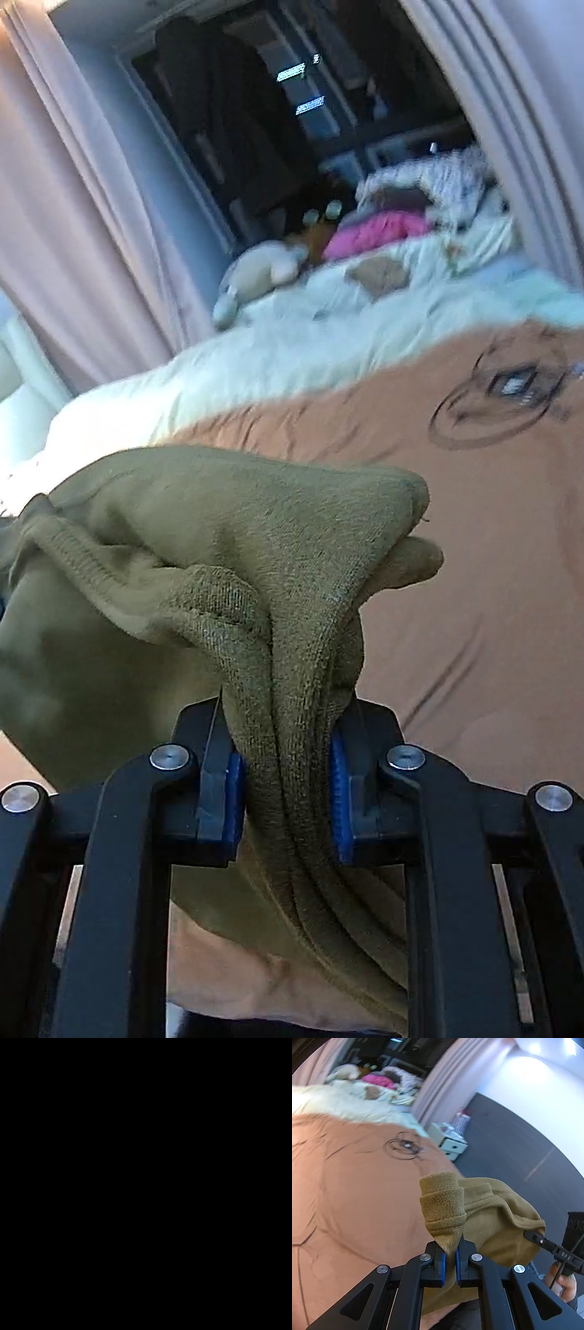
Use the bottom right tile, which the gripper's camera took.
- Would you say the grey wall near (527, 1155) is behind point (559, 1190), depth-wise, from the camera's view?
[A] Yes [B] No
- A
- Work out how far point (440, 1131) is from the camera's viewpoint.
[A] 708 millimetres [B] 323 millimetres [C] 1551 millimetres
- C
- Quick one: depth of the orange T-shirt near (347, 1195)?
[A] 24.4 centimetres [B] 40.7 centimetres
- B
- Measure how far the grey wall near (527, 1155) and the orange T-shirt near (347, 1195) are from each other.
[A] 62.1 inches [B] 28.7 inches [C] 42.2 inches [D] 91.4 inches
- A
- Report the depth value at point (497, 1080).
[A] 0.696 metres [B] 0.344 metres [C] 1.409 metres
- C
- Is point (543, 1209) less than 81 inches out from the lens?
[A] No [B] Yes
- B
